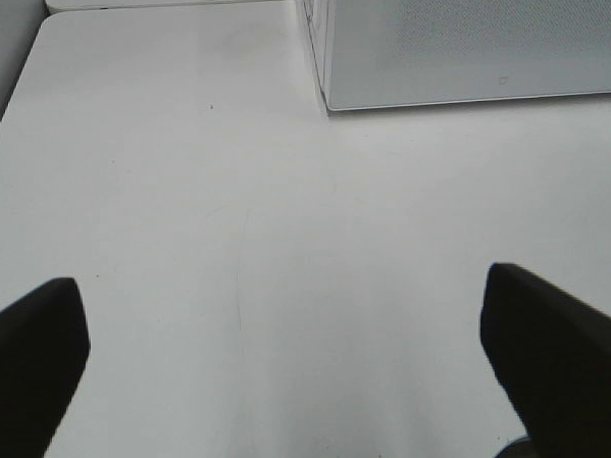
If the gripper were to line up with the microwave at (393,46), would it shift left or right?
right
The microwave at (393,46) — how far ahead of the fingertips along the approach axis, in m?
0.394 m
